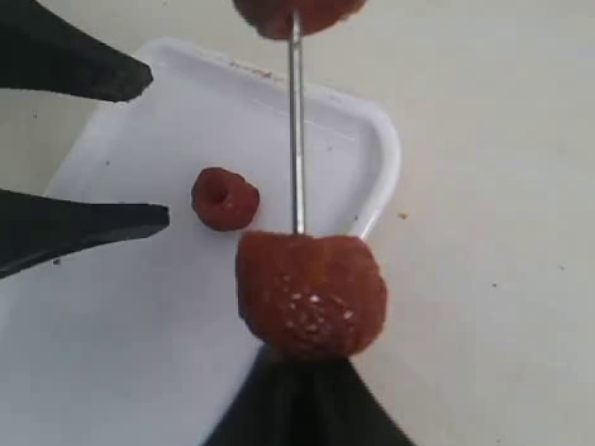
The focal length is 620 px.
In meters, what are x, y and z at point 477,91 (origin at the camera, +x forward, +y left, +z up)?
(0.230, -0.066, 0.048)

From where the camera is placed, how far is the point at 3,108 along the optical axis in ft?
1.397

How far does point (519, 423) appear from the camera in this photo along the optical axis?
0.186m

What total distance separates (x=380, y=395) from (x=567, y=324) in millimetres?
64

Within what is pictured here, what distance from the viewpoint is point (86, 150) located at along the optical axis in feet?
1.125

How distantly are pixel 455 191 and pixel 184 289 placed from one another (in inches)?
4.90

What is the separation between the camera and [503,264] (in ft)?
0.669

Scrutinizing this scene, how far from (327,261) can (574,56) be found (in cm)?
15.7

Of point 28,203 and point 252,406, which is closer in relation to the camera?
point 252,406

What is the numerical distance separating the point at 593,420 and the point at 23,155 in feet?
1.137

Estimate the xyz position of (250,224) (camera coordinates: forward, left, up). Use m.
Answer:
(0.266, 0.020, -0.001)

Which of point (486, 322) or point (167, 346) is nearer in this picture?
point (486, 322)

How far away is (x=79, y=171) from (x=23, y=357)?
0.332ft

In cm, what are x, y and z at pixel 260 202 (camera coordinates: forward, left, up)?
(26.7, 1.6, 0.9)

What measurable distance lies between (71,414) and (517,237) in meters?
0.209

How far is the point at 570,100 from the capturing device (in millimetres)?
211

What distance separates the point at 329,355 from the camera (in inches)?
4.03

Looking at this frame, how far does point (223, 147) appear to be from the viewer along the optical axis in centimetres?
29.2

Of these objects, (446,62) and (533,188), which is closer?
(533,188)

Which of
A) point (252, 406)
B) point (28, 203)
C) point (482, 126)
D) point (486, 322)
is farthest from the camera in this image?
point (482, 126)

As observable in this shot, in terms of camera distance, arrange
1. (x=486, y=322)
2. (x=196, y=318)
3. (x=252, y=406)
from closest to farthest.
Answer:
(x=252, y=406) < (x=486, y=322) < (x=196, y=318)

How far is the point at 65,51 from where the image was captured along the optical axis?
0.193m

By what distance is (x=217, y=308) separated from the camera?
260mm
